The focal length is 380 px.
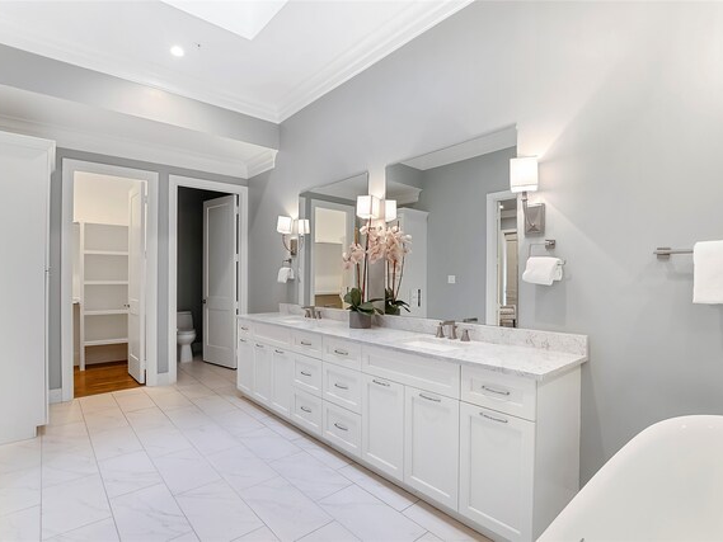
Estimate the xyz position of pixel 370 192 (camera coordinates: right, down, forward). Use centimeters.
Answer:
(8, -68, 325)

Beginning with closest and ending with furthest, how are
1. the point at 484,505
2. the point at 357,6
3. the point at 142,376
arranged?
the point at 484,505, the point at 357,6, the point at 142,376

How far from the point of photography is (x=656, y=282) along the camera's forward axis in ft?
5.65

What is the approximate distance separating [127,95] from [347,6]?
219 cm

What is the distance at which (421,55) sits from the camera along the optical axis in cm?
281

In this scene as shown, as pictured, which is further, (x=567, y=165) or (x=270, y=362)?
(x=270, y=362)

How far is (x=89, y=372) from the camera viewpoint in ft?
16.6

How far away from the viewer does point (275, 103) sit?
14.1ft

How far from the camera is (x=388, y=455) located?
2277 millimetres

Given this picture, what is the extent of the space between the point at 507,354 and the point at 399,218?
140 centimetres

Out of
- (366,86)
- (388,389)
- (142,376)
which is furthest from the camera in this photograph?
(142,376)

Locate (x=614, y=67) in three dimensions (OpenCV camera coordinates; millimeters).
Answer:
(1265, -1015, 1848)

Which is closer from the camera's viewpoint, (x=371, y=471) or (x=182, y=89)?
(x=371, y=471)

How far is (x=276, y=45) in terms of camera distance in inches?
126

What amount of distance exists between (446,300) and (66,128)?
13.4ft

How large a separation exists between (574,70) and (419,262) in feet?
4.88

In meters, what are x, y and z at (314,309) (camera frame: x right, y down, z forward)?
(-0.47, 0.39, 3.85)

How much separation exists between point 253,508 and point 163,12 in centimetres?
339

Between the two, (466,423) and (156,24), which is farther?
(156,24)

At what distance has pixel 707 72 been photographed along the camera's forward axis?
1.59 m

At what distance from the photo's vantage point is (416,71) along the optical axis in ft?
9.32

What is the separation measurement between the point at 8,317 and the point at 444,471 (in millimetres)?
3335

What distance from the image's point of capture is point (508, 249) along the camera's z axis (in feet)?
7.48
